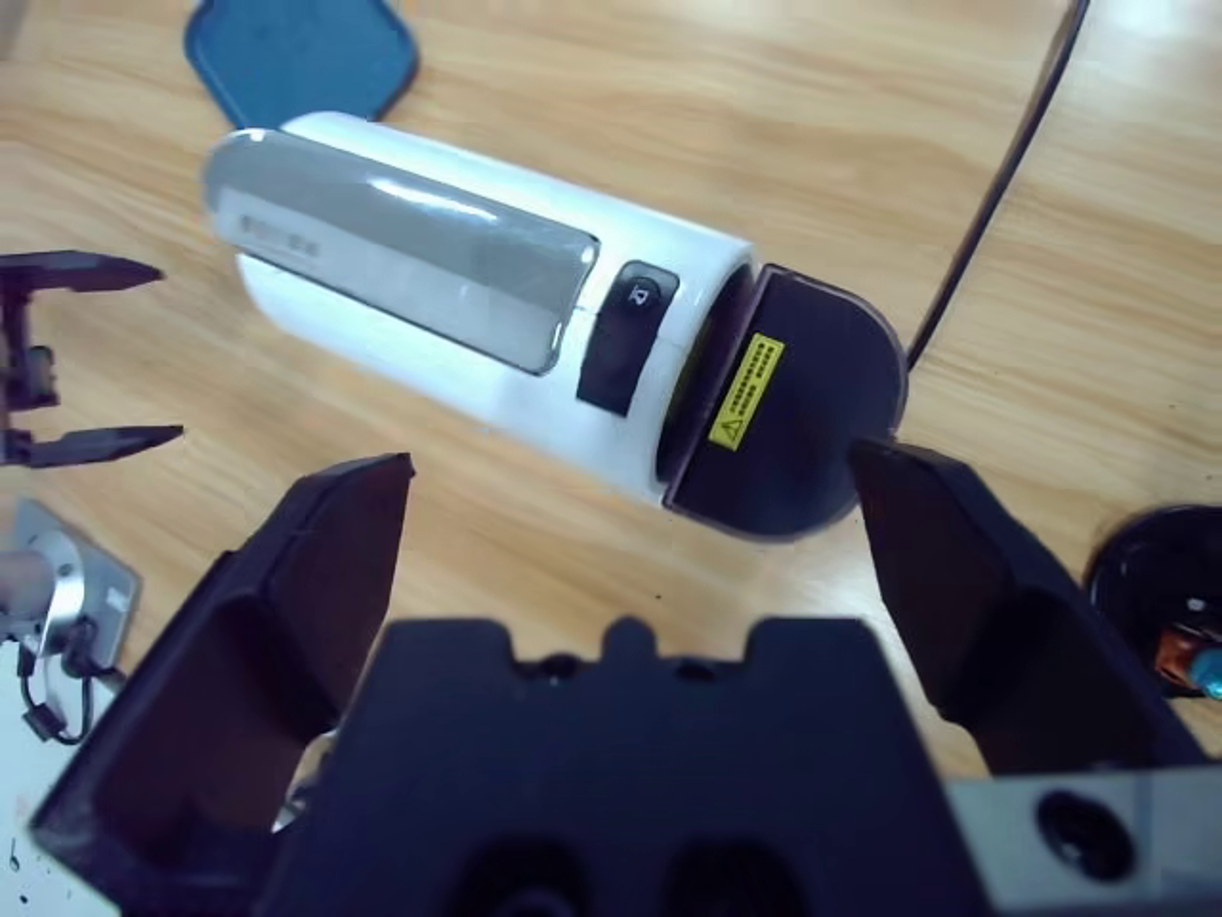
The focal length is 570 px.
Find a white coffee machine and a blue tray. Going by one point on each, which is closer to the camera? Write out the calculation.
White coffee machine: pixel (480, 287), depth ≈ 19.3 cm
Blue tray: pixel (308, 46), depth ≈ 47.9 cm
Compare the depths: 19.3 < 47.9
Answer: white coffee machine
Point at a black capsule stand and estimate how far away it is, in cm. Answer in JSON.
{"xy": [1165, 595], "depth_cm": 31.5}
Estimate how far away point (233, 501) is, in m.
0.499
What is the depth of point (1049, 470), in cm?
34.2
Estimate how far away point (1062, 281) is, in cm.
34.0
